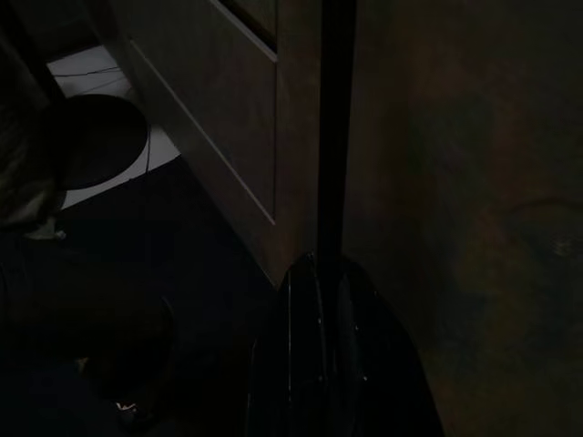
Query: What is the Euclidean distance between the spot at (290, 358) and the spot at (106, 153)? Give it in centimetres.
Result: 93.8 centimetres
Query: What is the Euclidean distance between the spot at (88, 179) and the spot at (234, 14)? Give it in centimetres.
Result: 72.6 centimetres
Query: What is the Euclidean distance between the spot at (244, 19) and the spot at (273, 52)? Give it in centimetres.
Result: 4.5 centimetres
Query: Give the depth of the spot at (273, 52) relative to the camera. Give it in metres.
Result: 0.267 metres
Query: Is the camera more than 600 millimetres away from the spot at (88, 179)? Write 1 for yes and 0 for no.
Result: 1
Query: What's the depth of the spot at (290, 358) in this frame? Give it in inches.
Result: 2.7 inches
